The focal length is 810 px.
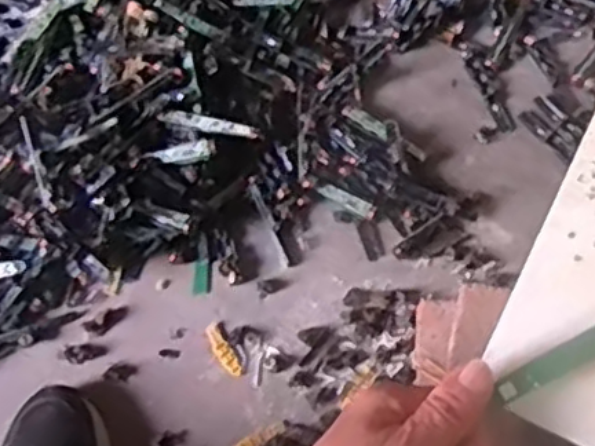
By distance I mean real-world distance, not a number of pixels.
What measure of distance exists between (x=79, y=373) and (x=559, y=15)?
0.638 m

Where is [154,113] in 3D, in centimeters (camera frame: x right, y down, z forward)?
(-14.1, -11.1, 85.0)

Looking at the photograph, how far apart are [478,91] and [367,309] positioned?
274mm

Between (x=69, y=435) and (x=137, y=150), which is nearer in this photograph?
(x=69, y=435)

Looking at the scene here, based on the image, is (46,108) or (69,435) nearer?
(69,435)

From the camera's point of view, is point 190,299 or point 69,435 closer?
point 69,435

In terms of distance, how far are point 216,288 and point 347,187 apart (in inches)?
6.76

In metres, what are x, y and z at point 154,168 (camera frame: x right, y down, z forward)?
(-0.138, -0.054, 0.833)

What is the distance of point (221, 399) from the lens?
818 millimetres

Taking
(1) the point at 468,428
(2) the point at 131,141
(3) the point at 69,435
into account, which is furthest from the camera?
(2) the point at 131,141

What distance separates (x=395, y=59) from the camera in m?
0.902

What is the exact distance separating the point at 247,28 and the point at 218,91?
0.076 m

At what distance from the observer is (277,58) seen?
900mm

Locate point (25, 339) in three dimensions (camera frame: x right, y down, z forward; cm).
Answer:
(-26.4, 11.4, 85.0)

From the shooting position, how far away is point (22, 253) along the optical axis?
84.8cm

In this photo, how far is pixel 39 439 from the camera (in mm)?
776

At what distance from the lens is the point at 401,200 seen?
2.736ft

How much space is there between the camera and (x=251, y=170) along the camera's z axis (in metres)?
0.859

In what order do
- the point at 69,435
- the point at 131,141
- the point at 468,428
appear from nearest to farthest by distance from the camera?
1. the point at 468,428
2. the point at 69,435
3. the point at 131,141

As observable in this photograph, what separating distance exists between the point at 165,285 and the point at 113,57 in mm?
244

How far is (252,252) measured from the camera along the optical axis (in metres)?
0.856

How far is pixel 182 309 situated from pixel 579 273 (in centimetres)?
53.2

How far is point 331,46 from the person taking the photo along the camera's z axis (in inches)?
35.59
